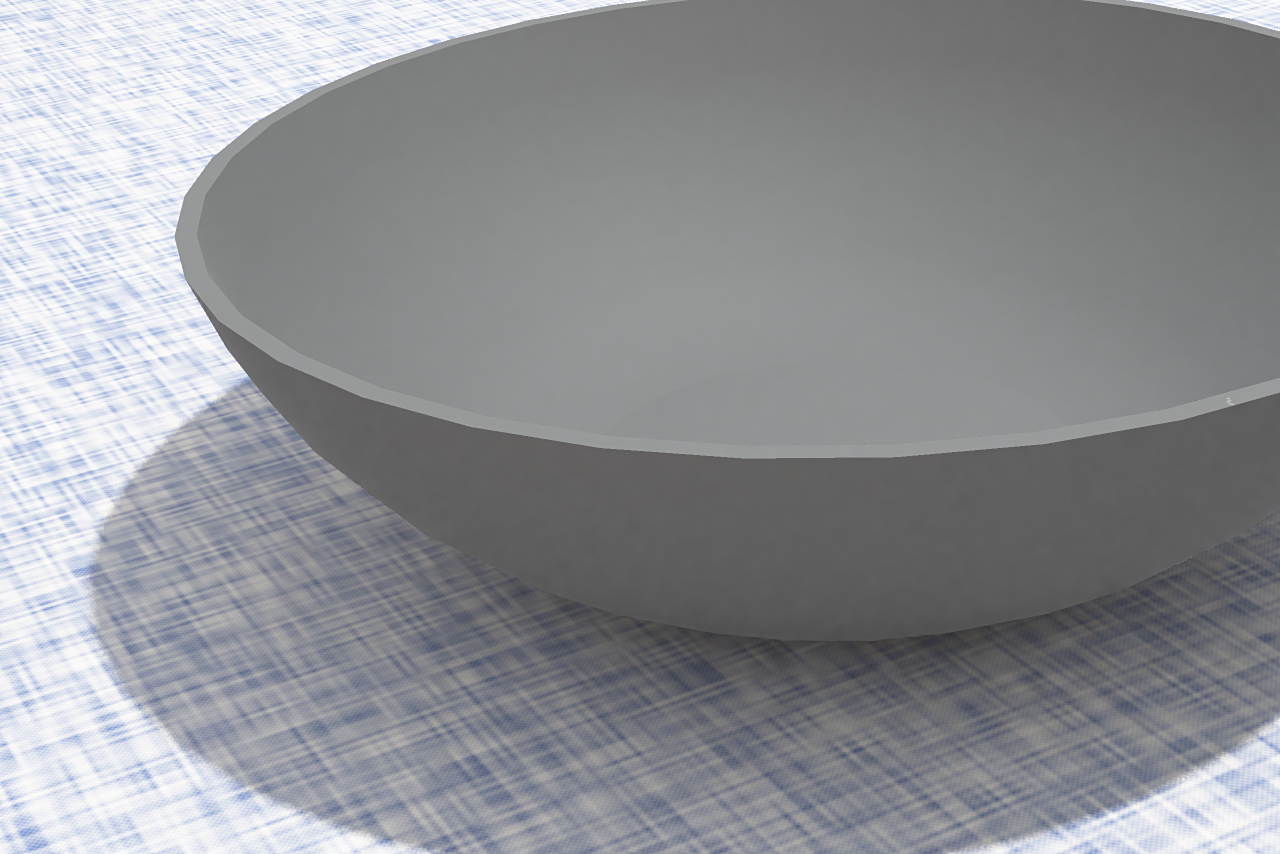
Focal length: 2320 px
Does the bowl at (780, 301) lie beyond 200 mm of the camera?
A: No
B: Yes
B
The spot at pixel (599, 22) closer than 800 mm to the lens?
A: No
B: Yes
B
Is the spot at pixel (887, 174) further away from the camera than the spot at pixel (883, 550)?
A: Yes
B: No
A
